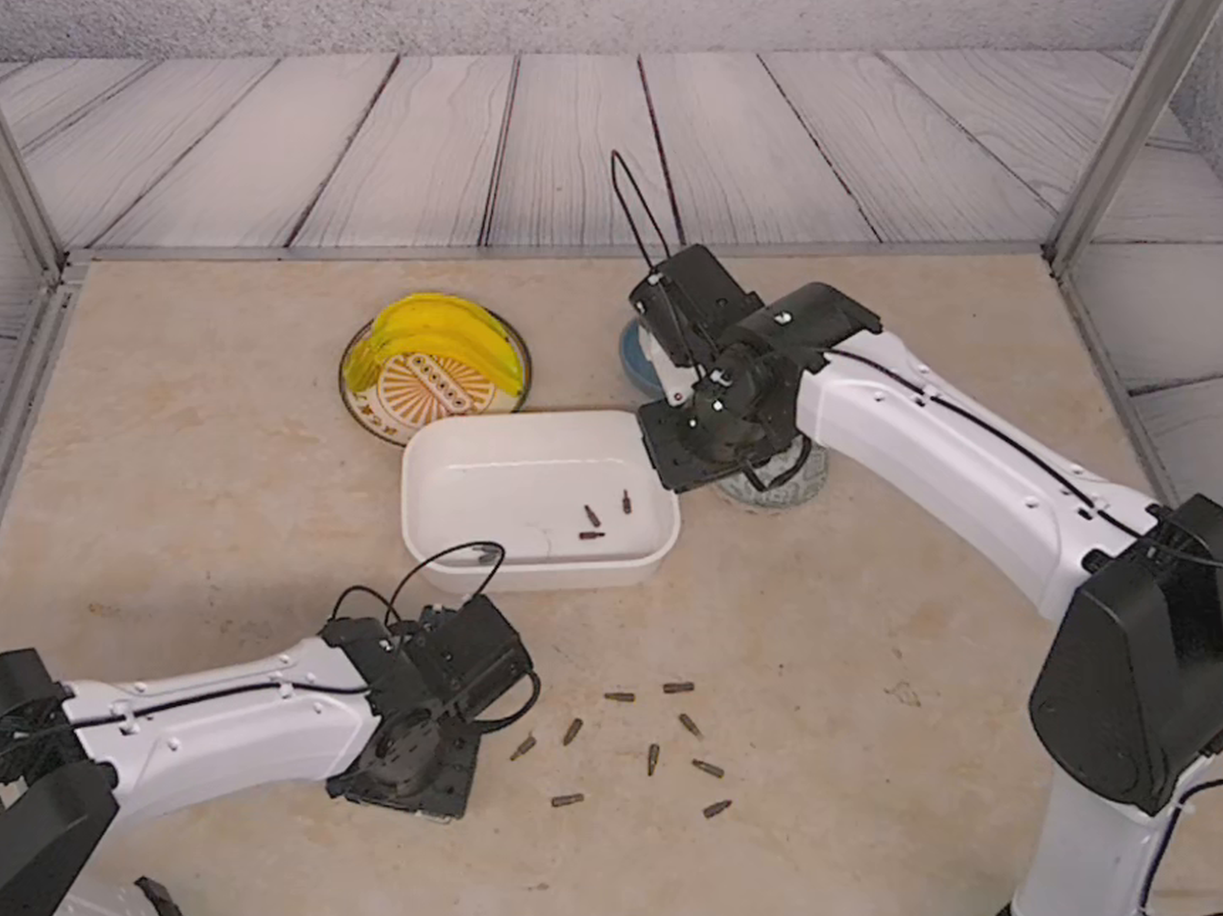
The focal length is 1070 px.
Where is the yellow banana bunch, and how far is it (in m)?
(422, 323), 1.093 m
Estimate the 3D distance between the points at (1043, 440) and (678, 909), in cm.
58.3
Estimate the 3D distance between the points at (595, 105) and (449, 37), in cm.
17.1
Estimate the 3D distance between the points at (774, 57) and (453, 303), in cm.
40.9
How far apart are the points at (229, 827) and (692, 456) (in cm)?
46.4
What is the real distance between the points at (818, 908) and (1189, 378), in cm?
64.5
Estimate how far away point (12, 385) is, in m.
1.177
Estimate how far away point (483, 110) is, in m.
1.126
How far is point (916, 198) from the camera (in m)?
1.220
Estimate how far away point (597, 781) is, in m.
0.857
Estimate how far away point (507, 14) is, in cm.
104.7
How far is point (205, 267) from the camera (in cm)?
123.6
